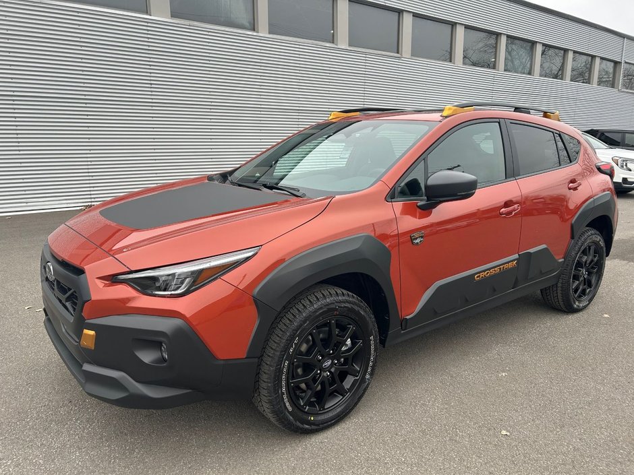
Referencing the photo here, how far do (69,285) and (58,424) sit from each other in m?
0.88

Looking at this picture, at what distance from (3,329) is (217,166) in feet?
25.0

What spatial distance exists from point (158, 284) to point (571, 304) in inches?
135

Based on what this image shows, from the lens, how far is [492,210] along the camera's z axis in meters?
3.01

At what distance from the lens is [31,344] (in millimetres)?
3352

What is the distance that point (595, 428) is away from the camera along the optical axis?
7.88 feet

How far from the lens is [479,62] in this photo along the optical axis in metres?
16.5

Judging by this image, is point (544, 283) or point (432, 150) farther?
point (544, 283)

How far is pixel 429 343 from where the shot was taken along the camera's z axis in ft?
11.1

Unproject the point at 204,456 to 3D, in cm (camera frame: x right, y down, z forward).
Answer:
(-54, 106, 221)

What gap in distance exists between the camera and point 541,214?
3.37 m

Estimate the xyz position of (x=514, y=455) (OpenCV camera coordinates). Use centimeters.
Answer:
(95, 105, 220)

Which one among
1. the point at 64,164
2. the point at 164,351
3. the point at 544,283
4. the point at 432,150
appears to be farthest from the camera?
the point at 64,164

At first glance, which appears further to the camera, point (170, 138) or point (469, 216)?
point (170, 138)

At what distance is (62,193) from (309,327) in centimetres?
854

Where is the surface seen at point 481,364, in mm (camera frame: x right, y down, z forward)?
(1108, 857, 3074)

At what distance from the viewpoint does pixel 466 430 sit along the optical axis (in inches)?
93.8

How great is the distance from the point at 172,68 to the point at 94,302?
9.03 meters

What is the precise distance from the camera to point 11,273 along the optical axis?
499 centimetres

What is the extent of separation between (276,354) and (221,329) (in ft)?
1.01

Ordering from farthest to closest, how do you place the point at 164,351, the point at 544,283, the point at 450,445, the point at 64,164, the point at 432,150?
the point at 64,164, the point at 544,283, the point at 432,150, the point at 450,445, the point at 164,351

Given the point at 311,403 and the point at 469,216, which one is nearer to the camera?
the point at 311,403

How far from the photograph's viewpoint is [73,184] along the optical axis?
910cm
